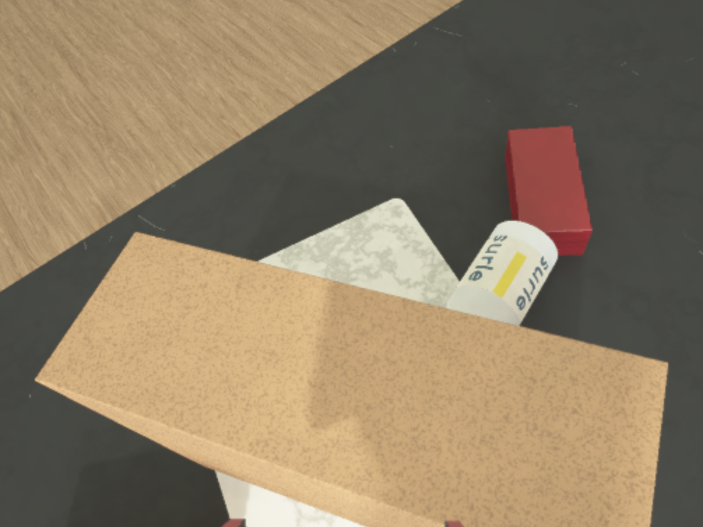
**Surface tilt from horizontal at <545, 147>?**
0 deg.

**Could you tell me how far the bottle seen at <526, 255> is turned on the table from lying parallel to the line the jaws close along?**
58 deg.

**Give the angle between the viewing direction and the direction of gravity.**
35 deg.

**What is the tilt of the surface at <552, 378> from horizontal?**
0 deg.

